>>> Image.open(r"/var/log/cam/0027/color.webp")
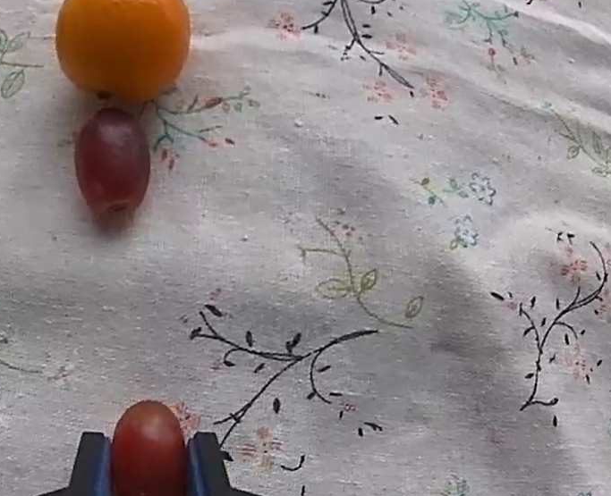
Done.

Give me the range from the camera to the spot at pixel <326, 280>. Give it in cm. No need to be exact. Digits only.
14
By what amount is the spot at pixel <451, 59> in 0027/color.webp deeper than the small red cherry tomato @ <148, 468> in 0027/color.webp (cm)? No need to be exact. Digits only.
6
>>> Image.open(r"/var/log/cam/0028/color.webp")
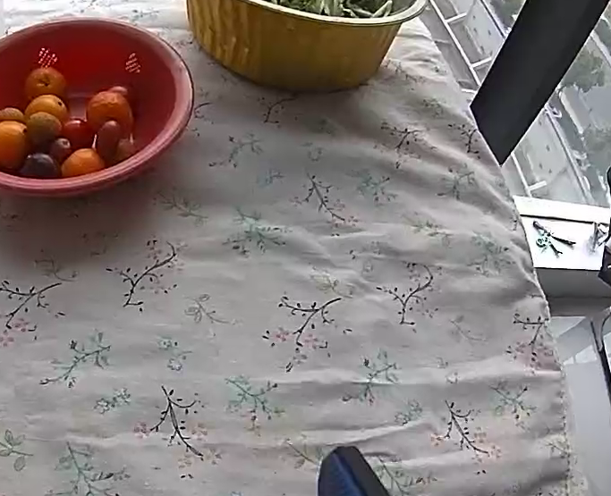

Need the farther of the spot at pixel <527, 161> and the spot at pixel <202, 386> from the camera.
spot at pixel <527, 161>
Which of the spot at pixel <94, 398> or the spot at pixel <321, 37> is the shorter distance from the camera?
spot at pixel <94, 398>
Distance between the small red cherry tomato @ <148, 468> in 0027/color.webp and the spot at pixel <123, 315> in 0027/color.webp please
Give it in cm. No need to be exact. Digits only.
4
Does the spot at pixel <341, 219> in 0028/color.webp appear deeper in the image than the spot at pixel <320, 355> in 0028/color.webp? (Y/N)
Y.
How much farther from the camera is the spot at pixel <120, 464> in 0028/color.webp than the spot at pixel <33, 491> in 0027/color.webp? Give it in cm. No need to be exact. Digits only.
19
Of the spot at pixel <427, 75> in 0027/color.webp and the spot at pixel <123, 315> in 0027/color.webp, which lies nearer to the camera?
spot at pixel <123, 315> in 0027/color.webp
